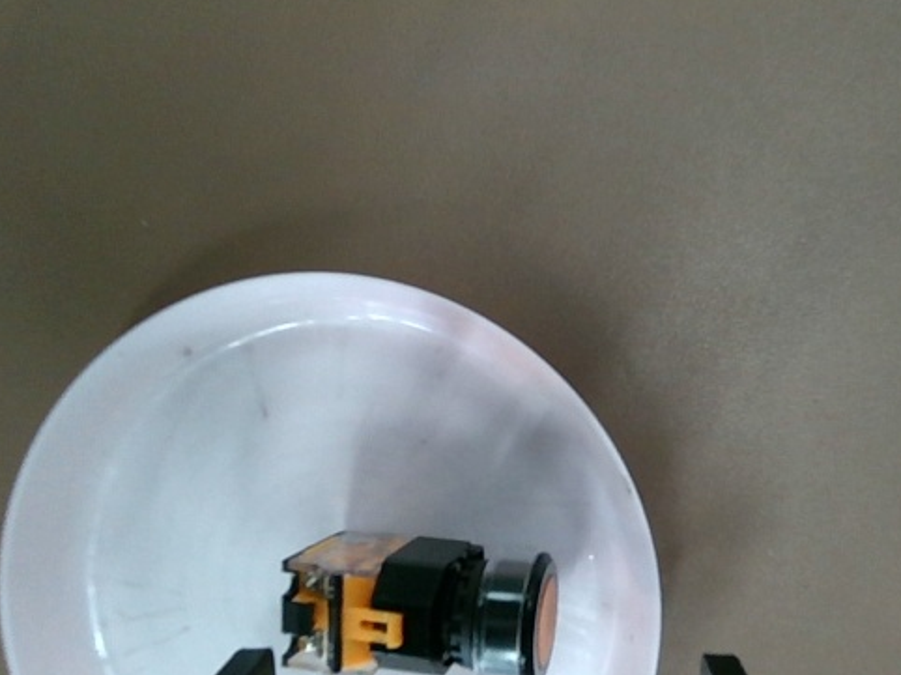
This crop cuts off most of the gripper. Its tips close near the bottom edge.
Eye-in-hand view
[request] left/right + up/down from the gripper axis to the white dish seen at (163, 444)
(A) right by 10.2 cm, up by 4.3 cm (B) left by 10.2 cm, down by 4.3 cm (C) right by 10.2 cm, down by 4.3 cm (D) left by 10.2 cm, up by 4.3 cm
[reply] D
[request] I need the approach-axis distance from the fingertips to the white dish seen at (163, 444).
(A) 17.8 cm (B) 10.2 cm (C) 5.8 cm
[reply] C
